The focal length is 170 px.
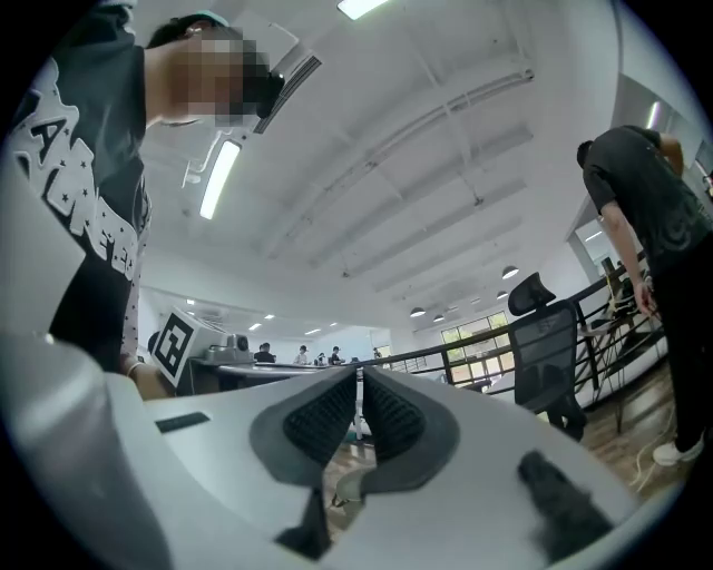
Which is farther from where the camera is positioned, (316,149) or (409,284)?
(409,284)

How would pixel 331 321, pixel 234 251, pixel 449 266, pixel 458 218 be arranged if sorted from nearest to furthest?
pixel 234 251
pixel 458 218
pixel 331 321
pixel 449 266

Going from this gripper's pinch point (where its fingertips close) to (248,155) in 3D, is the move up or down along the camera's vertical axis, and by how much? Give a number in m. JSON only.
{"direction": "up", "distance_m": 1.780}

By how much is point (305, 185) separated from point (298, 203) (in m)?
0.36

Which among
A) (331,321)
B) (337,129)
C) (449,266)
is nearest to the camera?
(337,129)

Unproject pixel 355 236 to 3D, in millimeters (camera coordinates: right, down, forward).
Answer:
(-139, -1031, 3704)

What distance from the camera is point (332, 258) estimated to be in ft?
14.13

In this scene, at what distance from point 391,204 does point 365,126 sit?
5.282ft

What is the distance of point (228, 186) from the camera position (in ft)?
6.43

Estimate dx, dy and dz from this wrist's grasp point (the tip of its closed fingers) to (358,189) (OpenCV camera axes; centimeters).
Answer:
(-6.3, -169.7, 265.3)

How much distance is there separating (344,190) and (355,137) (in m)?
0.81

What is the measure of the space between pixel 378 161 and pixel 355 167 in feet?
1.08

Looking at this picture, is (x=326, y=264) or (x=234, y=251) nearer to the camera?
(x=234, y=251)

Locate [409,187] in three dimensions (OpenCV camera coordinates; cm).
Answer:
(89.9, -180.3, 288.5)

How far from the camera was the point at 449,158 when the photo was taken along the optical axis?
234.3 centimetres

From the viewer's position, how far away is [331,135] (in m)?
1.79

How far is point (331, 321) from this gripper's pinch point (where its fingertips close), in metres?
4.62

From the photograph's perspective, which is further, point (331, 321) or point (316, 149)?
point (331, 321)

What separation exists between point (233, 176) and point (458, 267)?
21.892 feet

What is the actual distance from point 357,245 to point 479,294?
5.98 m

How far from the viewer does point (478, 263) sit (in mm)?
5510

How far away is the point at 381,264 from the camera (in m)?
5.10

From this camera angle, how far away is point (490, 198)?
3182 millimetres

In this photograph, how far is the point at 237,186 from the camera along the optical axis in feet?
6.62

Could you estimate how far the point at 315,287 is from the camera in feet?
14.66

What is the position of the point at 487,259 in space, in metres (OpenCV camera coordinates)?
(4.645, -0.825, 5.357)

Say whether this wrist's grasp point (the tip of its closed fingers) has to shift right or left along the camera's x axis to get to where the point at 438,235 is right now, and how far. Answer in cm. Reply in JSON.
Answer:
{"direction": "right", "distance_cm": 210.4}
